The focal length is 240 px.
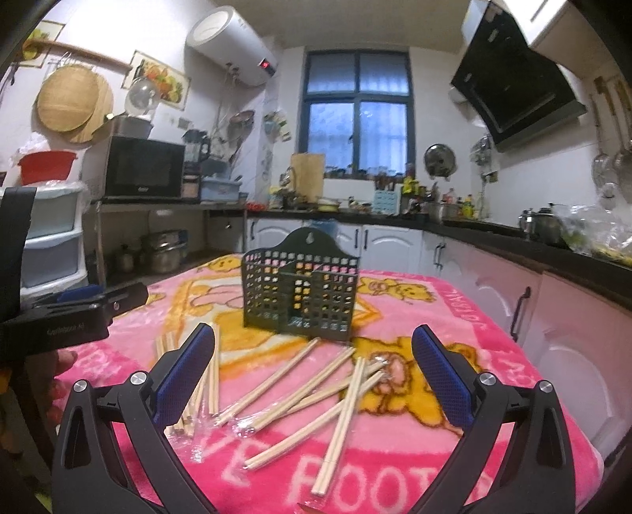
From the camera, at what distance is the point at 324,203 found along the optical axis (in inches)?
75.74

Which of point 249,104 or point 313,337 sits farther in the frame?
point 249,104

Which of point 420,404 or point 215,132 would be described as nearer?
point 420,404

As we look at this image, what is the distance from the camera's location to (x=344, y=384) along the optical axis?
0.243 metres

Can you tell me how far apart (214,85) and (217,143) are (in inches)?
20.71

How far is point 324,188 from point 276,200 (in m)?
0.441

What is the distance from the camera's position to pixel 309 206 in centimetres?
206.4

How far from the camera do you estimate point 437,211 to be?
56.90 inches

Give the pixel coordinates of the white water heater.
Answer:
(233, 48)

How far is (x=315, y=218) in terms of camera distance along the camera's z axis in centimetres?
162.2

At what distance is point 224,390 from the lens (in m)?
0.220

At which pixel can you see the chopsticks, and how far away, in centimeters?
(304, 392), 22.7 centimeters

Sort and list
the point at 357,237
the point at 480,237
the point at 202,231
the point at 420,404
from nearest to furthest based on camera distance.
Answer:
the point at 420,404, the point at 480,237, the point at 357,237, the point at 202,231

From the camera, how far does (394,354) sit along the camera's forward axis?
0.310 metres

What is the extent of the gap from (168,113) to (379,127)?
6.045 ft

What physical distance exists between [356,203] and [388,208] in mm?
286

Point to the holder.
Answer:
(300, 295)

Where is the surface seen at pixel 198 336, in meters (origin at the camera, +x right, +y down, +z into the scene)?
(-0.051, 0.034, 0.095)

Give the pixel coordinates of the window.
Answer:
(358, 111)

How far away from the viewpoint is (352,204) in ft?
6.442

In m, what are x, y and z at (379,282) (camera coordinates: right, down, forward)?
(0.188, 0.063, 0.670)
